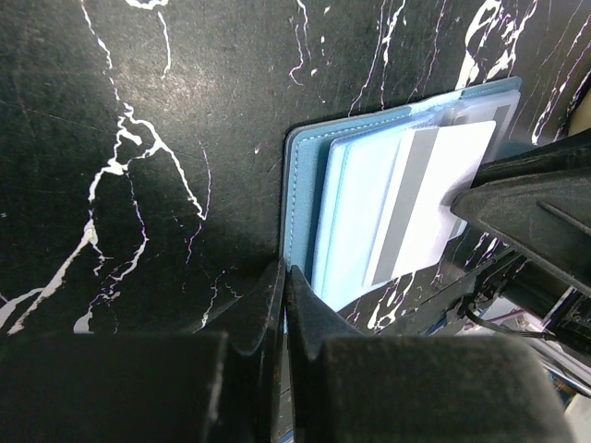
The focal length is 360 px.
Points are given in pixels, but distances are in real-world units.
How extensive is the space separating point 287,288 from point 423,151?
3.19 inches

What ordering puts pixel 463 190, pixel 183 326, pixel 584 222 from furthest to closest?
pixel 463 190 → pixel 584 222 → pixel 183 326

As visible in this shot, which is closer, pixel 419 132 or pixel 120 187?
pixel 120 187

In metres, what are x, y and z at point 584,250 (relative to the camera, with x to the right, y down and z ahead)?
(0.137, 0.012, 0.166)

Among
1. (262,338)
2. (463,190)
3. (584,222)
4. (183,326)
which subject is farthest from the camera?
(463,190)

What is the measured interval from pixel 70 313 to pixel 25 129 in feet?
0.174

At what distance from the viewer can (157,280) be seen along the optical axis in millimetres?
114

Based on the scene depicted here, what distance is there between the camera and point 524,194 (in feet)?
0.522

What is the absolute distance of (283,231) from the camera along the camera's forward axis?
13.7cm

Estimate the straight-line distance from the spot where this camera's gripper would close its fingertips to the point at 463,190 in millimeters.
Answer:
104

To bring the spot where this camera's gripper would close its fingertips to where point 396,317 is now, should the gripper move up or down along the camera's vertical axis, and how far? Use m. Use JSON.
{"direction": "down", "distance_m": 0.055}

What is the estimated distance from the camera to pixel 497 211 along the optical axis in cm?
16.6

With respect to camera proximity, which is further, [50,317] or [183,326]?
[183,326]

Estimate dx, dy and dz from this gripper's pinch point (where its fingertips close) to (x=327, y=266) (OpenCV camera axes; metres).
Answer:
(0.018, -0.001, 0.008)

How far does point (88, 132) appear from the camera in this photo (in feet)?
0.261

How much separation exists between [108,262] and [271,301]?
0.046 m

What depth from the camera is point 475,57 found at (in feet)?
0.526

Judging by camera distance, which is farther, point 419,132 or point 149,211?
point 419,132

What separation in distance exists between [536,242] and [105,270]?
182 mm

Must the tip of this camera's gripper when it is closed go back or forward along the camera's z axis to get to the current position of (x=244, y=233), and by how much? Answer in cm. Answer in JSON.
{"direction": "back", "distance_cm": 2.2}

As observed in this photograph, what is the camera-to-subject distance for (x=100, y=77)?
0.247ft

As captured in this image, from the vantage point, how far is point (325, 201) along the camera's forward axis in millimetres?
133

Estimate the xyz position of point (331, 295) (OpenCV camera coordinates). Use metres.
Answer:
(0.020, 0.034, 0.173)

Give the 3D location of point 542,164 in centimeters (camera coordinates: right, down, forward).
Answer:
(12.2, -2.9, 17.2)

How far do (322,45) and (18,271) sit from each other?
3.96 inches

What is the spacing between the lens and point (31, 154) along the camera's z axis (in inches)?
2.95
